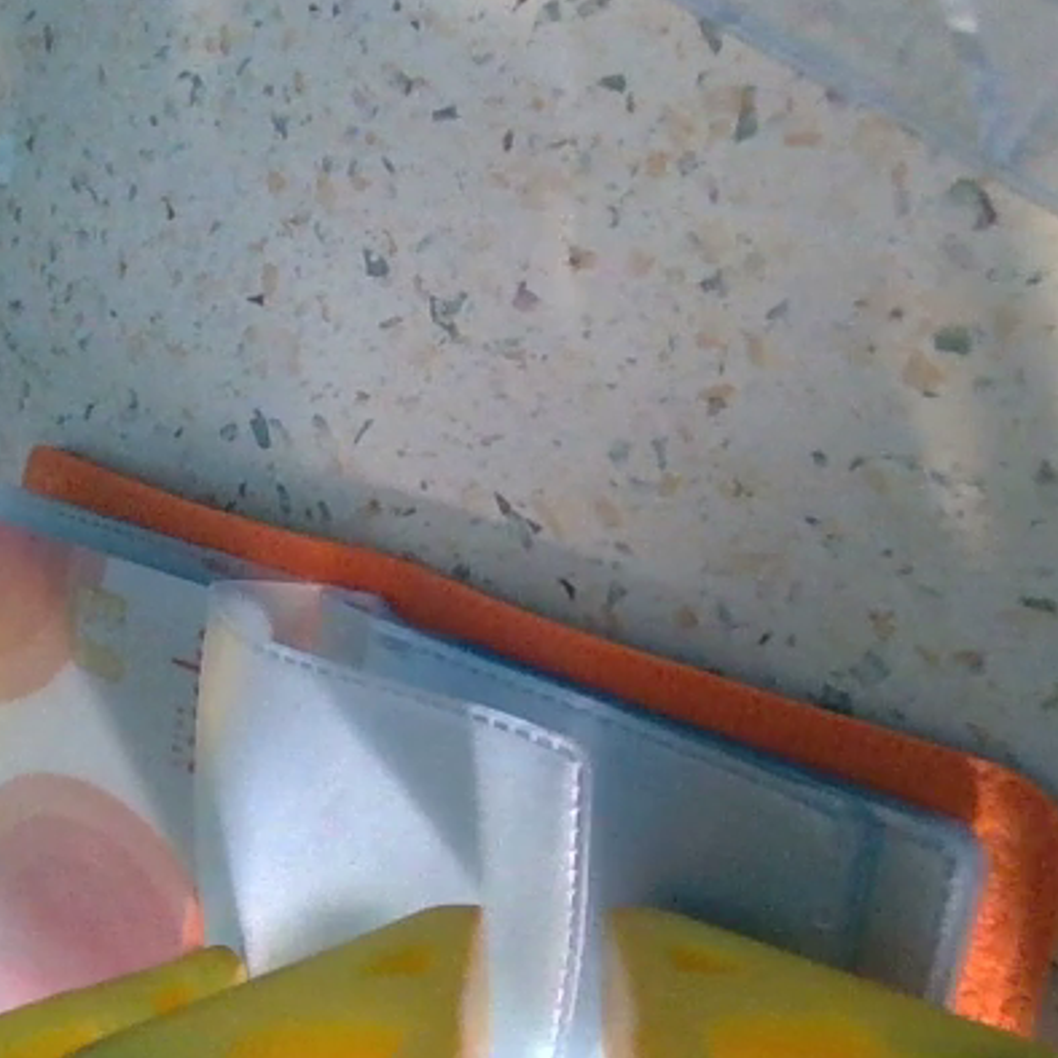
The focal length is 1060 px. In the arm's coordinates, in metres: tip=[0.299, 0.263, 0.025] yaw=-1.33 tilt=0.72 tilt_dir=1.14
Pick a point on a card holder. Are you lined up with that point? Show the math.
Card holder: pixel (742, 694)
Where the gripper would land, going straight down: (568, 946)
Gap right in the image ~ 0.014 m
Gap up in the image ~ 0.023 m
Image right, in the arm's axes = (cos(yaw), sin(yaw)) = (cos(-1.33), sin(-1.33)) = (0.238, -0.971)
Image up, in the arm's axes = (-sin(yaw), cos(yaw)) = (0.971, 0.238)
Move = gap right * image right + gap up * image up = 0.014 * (0.238, -0.971) + 0.023 * (0.971, 0.238) = (0.026, -0.008) m
New position = tip + move = (0.299, 0.263) + (0.026, -0.008) = (0.325, 0.255) m
Distance to move = sqrt(0.026**2 + (-0.008)**2) = 0.027 m
Lined up (within 0.02 m)? 0.027 >= 0.02, so no
